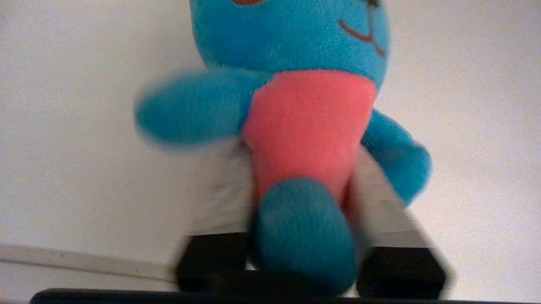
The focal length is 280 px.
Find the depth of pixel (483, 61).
approx. 28.3 cm
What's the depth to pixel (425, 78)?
approx. 26.2 cm
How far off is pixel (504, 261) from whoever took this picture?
approx. 22.6 cm
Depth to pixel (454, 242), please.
approx. 22.2 cm
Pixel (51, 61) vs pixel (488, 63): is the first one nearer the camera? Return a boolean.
true
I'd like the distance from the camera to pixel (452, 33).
approx. 28.5 cm
